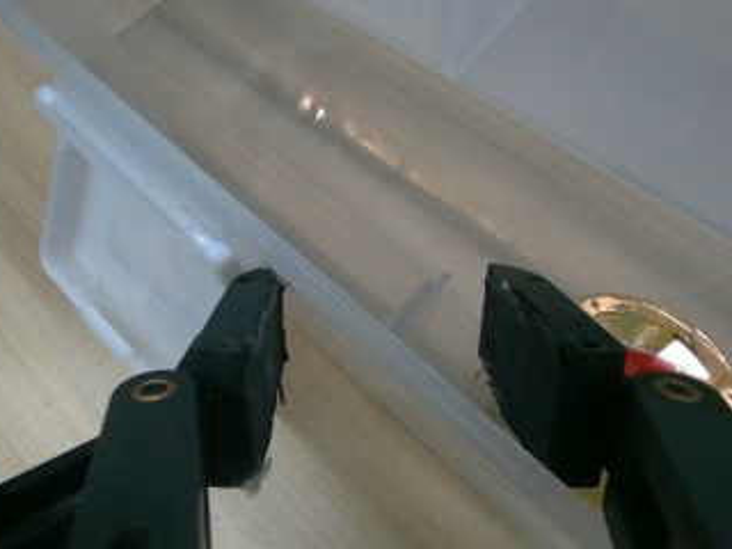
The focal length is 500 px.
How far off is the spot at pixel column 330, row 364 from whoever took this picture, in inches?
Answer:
7.1
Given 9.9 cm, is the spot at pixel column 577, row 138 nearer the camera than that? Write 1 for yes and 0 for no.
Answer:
0
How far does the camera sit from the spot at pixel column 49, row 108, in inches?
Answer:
3.9
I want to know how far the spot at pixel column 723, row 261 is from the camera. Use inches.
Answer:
7.7
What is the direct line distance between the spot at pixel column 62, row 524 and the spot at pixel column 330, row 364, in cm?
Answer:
12.4
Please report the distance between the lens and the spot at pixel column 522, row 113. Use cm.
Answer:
22.0
